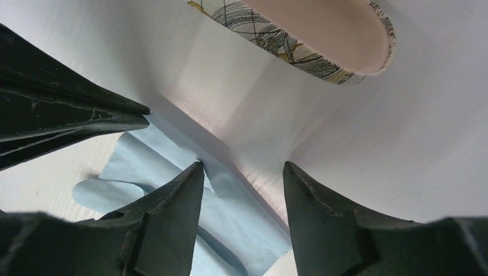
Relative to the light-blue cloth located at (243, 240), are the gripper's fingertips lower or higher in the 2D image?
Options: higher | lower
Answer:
higher
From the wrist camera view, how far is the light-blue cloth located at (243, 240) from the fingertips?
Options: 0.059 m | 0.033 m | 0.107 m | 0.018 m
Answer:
0.059 m
